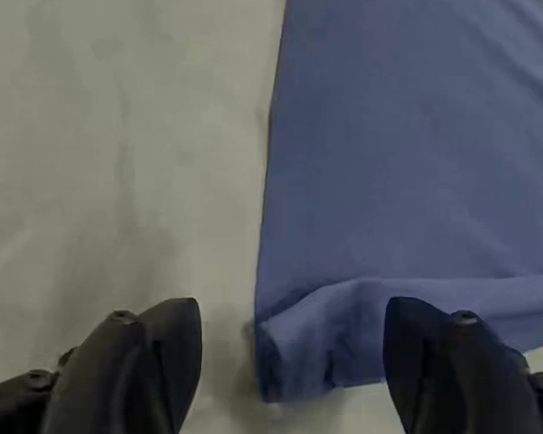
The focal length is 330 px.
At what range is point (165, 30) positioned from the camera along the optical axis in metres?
0.153

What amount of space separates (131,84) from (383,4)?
15.6 centimetres

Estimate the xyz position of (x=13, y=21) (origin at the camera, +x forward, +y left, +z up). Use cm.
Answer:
(14.6, 16.8, 11.3)

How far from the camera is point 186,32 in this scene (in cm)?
15.3

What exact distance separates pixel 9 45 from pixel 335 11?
20.0 cm

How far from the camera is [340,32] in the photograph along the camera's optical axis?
0.164m

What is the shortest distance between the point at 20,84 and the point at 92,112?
5.4cm

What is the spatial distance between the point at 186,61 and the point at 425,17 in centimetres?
15.0

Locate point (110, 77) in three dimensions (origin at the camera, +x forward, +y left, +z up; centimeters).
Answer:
(14.5, 8.2, 6.6)

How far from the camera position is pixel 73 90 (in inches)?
5.61

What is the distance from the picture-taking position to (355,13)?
16.7 centimetres

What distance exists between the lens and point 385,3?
0.170 m

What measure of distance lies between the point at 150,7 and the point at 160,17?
1.2 centimetres

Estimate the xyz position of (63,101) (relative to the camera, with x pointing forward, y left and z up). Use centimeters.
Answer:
(14.1, 10.6, 5.3)

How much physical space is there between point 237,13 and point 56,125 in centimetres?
11.3

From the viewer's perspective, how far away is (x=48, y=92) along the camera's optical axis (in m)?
0.141

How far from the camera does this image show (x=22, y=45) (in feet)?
0.472

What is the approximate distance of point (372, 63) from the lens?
0.164m
